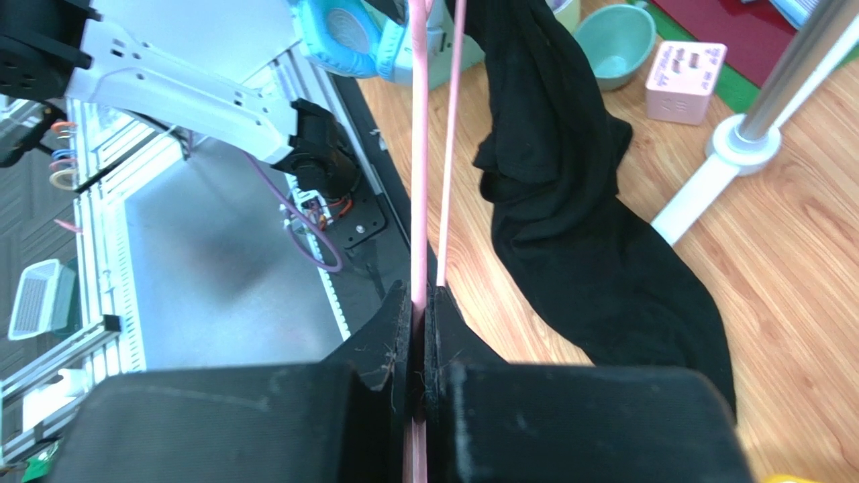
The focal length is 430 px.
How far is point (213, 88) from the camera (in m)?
0.421
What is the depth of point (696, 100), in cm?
43.2
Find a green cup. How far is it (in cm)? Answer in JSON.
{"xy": [615, 34], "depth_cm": 50.8}
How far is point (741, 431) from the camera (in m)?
0.386
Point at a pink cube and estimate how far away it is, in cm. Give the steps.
Location: (687, 61)
Edges: (651, 69), (712, 90)
Size in the image = √((712 − 651)² + (90 − 69)²) = 65 px
Actual size ≈ 6.2 cm
Depth = focal length × actual size ÷ size in the image = 430 × 6.2 ÷ 65 = 41.0 cm
